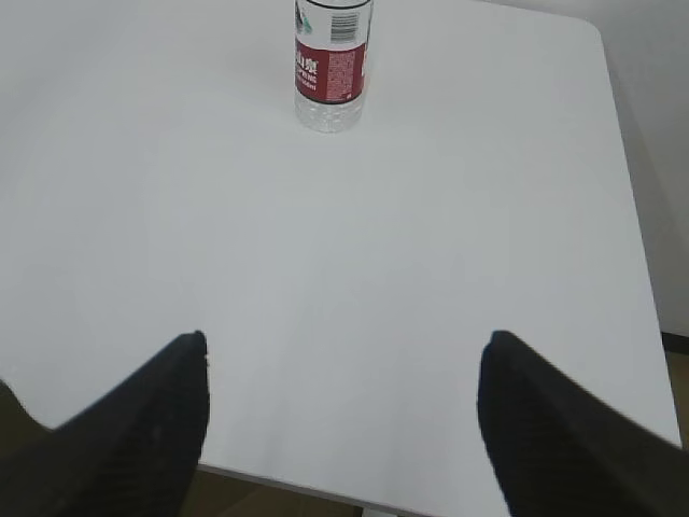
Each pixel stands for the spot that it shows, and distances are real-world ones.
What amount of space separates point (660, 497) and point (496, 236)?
38.9 cm

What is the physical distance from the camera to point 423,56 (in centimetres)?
58.4

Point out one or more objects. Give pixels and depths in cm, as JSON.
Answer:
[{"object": "bottle", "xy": [332, 65], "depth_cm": 43.3}]

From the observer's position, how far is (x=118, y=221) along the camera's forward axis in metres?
0.41

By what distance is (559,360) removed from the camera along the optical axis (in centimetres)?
38.0

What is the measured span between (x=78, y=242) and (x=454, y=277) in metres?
0.29

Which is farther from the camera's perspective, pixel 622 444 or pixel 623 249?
pixel 623 249

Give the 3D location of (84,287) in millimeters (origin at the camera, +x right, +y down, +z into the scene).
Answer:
(-187, 34, 378)

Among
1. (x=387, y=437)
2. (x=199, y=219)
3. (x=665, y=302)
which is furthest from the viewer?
(x=665, y=302)

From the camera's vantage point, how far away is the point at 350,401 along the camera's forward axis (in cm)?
34.8

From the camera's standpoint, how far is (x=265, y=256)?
40.8 centimetres

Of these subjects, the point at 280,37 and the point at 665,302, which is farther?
the point at 665,302

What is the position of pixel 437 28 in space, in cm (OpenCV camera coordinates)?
(10.5, -24.5, 61.8)

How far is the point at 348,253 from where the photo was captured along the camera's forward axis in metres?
0.42

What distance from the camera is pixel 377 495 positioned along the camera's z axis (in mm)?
316

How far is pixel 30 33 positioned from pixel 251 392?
1.459 feet

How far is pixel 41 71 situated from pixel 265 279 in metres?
0.32

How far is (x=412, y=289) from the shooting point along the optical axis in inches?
15.90
